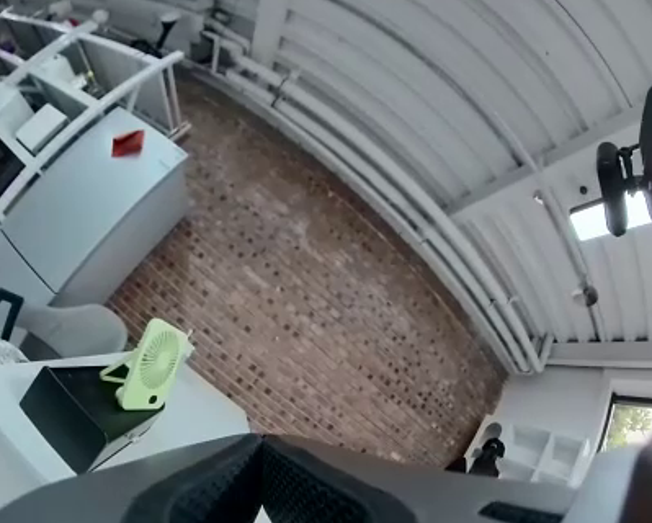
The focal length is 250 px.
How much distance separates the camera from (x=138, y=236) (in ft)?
3.440

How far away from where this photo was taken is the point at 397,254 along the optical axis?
216.3cm

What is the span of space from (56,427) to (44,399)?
4.2cm

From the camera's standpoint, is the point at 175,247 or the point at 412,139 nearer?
the point at 175,247

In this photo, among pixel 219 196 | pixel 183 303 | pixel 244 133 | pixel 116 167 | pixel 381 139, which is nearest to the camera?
pixel 116 167

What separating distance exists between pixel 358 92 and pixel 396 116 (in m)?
0.336

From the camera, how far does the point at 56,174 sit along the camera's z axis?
719mm

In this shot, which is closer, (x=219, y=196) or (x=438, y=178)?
(x=219, y=196)

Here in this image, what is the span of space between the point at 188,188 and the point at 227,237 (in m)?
0.470

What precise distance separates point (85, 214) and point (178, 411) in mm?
920

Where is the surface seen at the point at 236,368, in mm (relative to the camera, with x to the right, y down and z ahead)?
(-552, 675, 1385)

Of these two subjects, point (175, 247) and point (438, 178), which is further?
point (438, 178)

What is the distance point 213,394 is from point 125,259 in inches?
34.76

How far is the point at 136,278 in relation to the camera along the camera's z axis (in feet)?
4.141

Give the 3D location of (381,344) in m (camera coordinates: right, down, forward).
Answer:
(0.448, 0.621, 1.877)

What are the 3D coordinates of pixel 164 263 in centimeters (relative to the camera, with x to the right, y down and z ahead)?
(-102.0, -2.1, 136.6)

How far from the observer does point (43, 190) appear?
2.215ft

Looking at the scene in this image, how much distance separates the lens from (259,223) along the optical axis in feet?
5.642

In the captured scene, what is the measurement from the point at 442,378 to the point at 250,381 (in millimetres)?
1701

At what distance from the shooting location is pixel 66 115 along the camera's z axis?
35.77 inches

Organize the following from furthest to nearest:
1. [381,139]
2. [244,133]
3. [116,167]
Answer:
[381,139], [244,133], [116,167]

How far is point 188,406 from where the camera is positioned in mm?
647

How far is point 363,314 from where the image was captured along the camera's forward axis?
1873 mm
